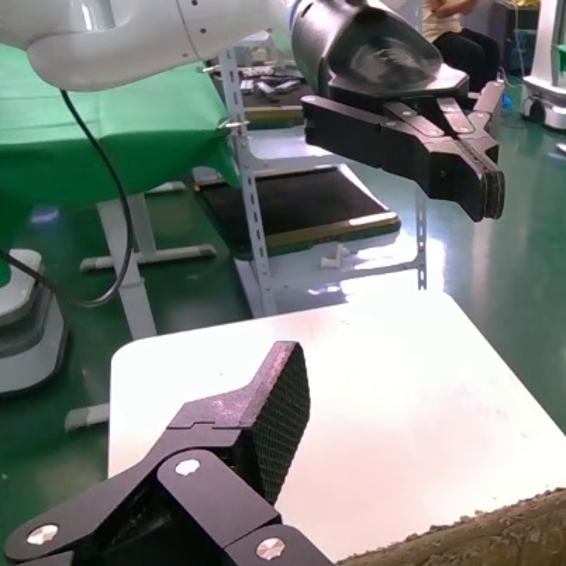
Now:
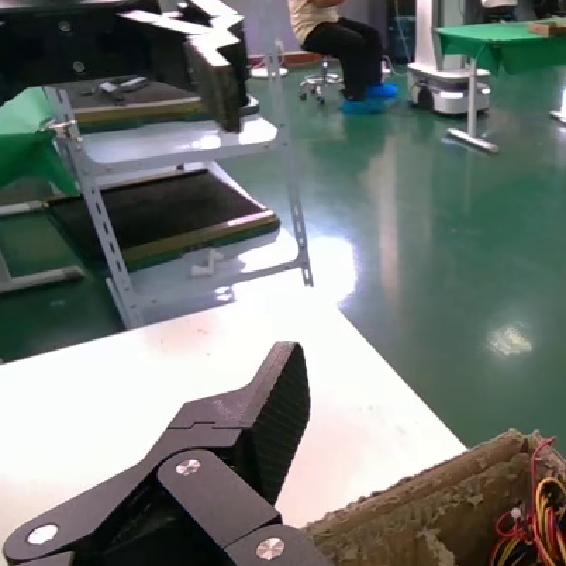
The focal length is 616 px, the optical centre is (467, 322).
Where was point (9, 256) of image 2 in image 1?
[154, 229]
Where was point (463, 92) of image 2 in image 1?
out of view
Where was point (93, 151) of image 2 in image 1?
[255, 148]
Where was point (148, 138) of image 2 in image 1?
[298, 138]
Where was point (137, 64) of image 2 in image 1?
moved
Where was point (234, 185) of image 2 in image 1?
[359, 184]
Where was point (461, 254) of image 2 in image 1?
[561, 269]
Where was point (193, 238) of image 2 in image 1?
[323, 232]
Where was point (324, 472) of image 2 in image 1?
[456, 464]
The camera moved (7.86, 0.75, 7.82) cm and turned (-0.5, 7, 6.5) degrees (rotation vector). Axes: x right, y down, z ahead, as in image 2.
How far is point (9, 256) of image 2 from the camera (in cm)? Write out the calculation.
Same point in image 1: (154, 229)
Lens distortion: too large to triangulate
Depth ≈ 241.5 cm
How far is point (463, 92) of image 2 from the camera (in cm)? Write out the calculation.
Same point in image 1: out of view, so can't triangulate
Depth ≈ 432.2 cm
